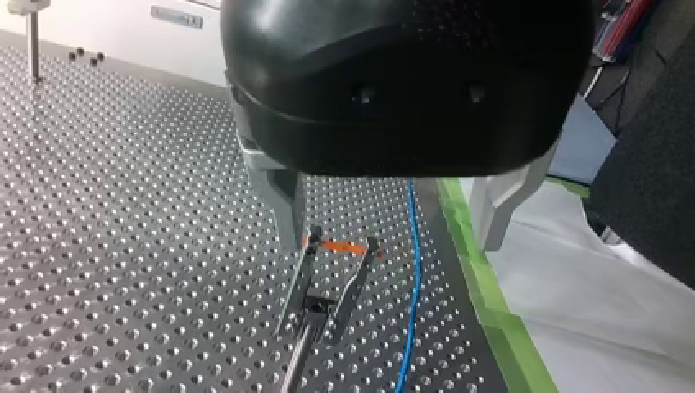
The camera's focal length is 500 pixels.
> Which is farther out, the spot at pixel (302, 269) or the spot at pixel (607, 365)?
The spot at pixel (607, 365)
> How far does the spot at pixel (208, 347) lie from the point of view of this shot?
0.357 m
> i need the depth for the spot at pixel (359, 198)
0.623 m
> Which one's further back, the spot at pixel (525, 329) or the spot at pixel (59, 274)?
The spot at pixel (525, 329)
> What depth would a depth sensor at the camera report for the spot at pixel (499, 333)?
0.472 m
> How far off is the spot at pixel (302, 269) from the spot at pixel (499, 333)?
0.309 m
